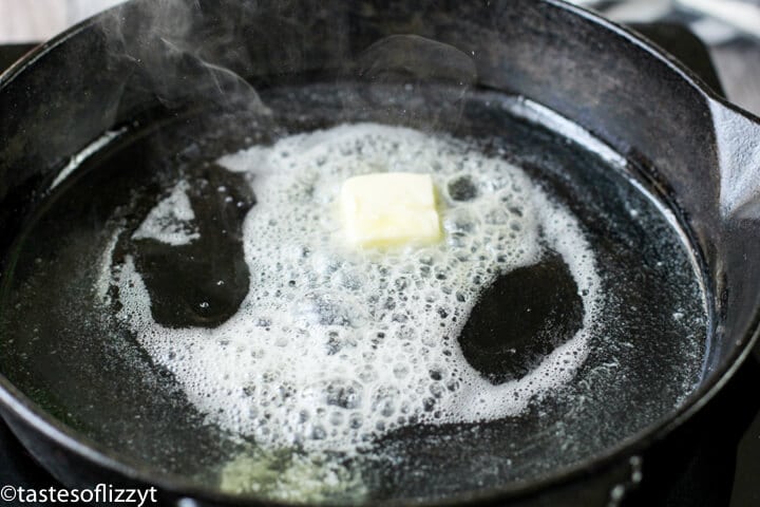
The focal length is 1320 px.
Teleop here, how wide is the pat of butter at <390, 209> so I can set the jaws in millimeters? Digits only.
32
